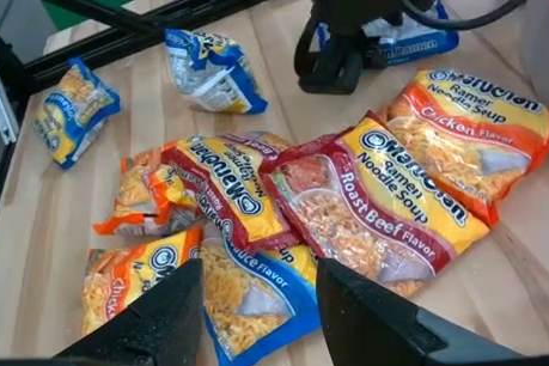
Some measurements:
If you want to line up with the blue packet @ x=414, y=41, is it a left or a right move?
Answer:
Right
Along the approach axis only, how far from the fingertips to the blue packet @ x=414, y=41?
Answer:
324 mm
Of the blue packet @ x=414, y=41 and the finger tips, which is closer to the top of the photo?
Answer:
The blue packet @ x=414, y=41
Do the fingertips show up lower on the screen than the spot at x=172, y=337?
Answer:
No
